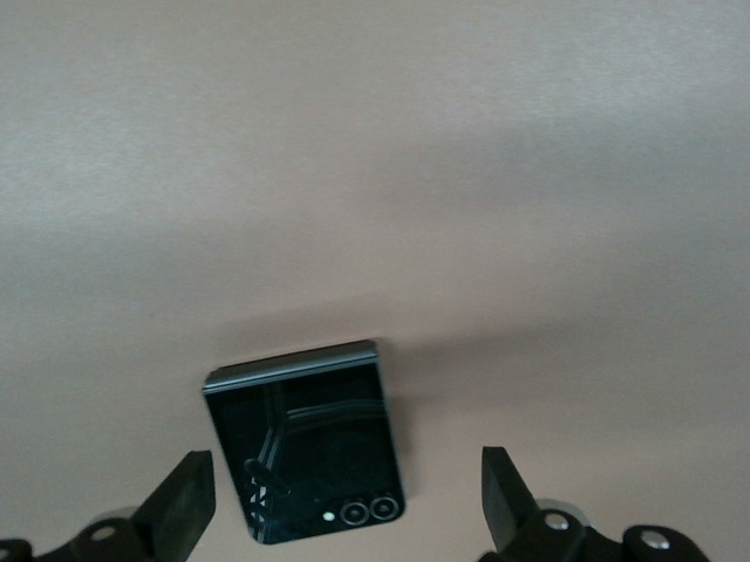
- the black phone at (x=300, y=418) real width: 0.07 m
